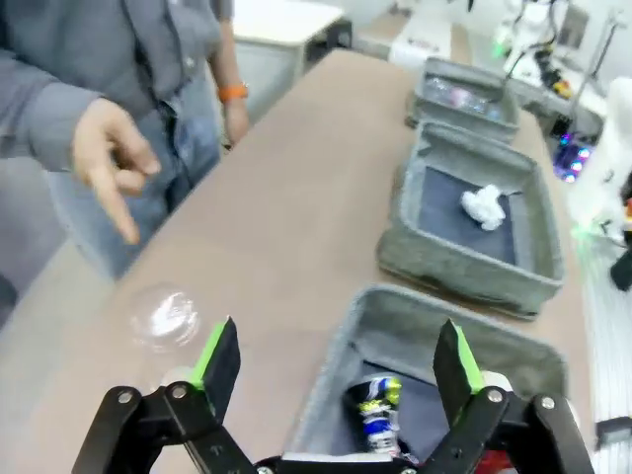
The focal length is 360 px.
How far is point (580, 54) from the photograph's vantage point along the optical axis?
79.67 inches

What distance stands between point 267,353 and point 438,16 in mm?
3038

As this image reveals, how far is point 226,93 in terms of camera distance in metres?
0.614

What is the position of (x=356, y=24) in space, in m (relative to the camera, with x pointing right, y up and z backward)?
(0.360, 2.172, -3.102)

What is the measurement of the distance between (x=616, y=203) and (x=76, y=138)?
1064mm

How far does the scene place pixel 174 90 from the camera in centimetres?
45.8

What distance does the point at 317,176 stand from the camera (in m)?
0.526

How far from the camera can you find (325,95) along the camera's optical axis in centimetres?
71.0

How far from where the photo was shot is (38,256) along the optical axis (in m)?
1.289

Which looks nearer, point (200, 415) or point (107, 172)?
point (200, 415)

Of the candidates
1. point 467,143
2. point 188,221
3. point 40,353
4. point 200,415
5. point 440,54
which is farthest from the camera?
point 440,54

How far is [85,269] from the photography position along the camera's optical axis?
1.318 m

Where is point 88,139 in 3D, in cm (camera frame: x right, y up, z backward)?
(-21.7, 9.6, -27.6)

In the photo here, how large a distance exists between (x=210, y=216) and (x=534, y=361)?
41.4 centimetres

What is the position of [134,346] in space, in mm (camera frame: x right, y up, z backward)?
(-190, -106, -322)

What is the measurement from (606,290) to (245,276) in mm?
791

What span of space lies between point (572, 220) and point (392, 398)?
0.790m

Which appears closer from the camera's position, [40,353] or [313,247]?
[313,247]

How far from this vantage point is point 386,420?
10.23 inches

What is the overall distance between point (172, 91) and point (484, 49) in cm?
211.6

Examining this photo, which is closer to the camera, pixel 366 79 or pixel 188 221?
pixel 188 221

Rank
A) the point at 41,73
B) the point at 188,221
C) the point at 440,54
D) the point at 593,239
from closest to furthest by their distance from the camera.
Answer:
the point at 41,73 < the point at 188,221 < the point at 593,239 < the point at 440,54

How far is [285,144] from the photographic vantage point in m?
0.571
